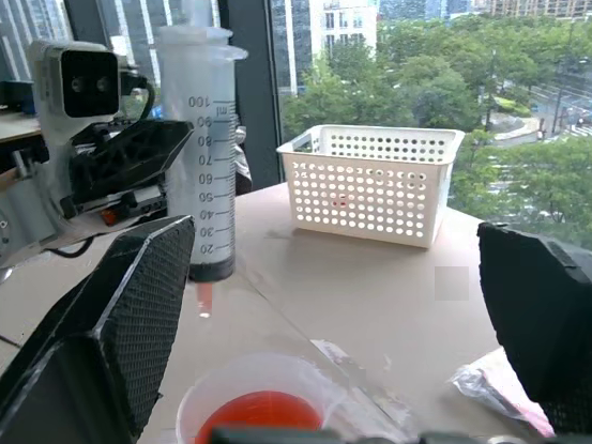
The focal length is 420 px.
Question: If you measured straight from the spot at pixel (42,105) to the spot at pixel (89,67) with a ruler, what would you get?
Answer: 1.5 in

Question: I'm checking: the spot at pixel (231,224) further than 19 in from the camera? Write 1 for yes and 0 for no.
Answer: 0

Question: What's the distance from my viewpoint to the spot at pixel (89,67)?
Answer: 9.8 in

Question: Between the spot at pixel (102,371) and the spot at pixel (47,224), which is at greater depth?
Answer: the spot at pixel (47,224)

